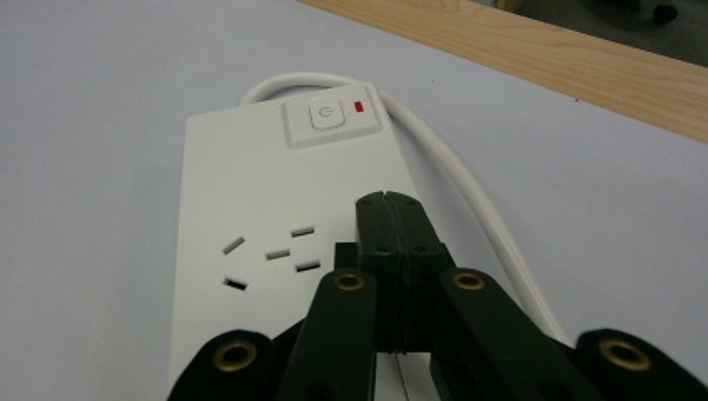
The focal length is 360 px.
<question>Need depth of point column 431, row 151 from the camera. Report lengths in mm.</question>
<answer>About 160mm from the camera.</answer>
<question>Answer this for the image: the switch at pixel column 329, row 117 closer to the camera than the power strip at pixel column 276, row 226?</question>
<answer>no</answer>
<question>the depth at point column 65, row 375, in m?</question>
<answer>Close to 0.126m.</answer>
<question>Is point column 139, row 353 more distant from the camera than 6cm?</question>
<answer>yes</answer>
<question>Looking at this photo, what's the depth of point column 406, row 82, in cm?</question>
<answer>Looks like 20.3cm.</answer>
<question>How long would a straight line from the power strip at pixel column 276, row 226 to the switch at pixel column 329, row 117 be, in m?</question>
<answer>The distance is about 0.052m.</answer>
